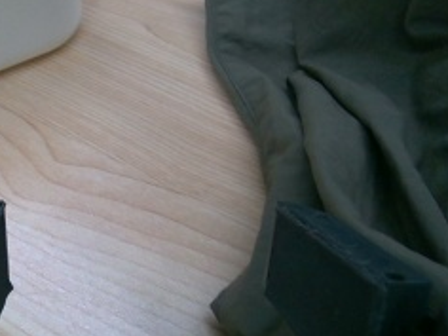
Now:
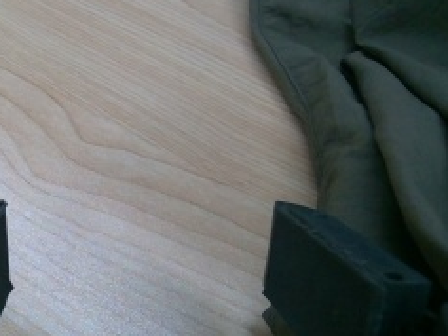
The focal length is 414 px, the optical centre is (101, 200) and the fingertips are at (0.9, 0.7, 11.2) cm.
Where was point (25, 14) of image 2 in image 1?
[7, 50]
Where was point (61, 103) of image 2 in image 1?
[38, 128]
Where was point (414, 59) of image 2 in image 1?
[342, 76]
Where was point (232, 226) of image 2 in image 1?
[188, 231]
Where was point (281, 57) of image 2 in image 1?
[233, 78]
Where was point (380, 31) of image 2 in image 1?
[318, 51]
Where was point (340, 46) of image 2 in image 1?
[286, 66]
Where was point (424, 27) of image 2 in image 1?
[353, 47]
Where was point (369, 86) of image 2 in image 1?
[303, 101]
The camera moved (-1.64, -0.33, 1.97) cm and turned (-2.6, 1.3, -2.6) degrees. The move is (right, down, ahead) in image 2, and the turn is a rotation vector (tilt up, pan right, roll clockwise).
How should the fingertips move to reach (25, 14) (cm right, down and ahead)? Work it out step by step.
Match in image 1: (7, 50)
Lens distortion: small
Without the rotation = (7, 50) rotated by (2.6, -1.3, 2.6) degrees = (3, 23)
Disparity in x = 3 - 25 = -22 px
Pixels from centre = 3 - 101 = -98 px
Depth = (focal length × move right - pixels from centre × move ahead) / disparity = (414 × (-1.64) - (-98) × 1.97) / (-22) = (-678.96 - (-193.06)) / (-22) = -485.9 / (-22) = 22.1 cm
Right of the camera = (x - centre x) × depth / focal length = (25 - 101) × 22.1 / 414 = -4.1 cm
Down from the camera = (y - centre y) × depth / focal length = (14 - 200) × 22.1 / 414 = -9.9 cm
Offset = (right, down, depth) - fingertips = (-4.1, -9.9, 22.1) - (0.9, 0.7, 11.2) = (-5.0, -10.6, 10.9) cm
Between the fingers? no
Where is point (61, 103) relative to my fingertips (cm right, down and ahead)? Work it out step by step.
Match in image 1: (38, 128)
Lens distortion: small
Without the rotation = (38, 128) rotated by (2.6, -1.3, 2.6) degrees = (32, 105)
Disparity in x = 32 - 61 = -29 px
Pixels from centre = 32 - 101 = -69 px
Depth = (focal length × move right - pixels from centre × move ahead) / disparity = (414 × (-1.64) - (-69) × 1.97) / (-29) = (-678.96 - (-135.93)) / (-29) = -543.03 / (-29) = 18.7 cm
Right of the camera = (x - centre x) × depth / focal length = (61 - 101) × 18.7 / 414 = -1.8 cm
Down from the camera = (y - centre y) × depth / focal length = (103 - 200) × 18.7 / 414 = -4.4 cm
Offset = (right, down, depth) - fingertips = (-1.8, -4.4, 18.7) - (0.9, 0.7, 11.2) = (-2.7, -5.1, 7.5) cm
Between the fingers? no
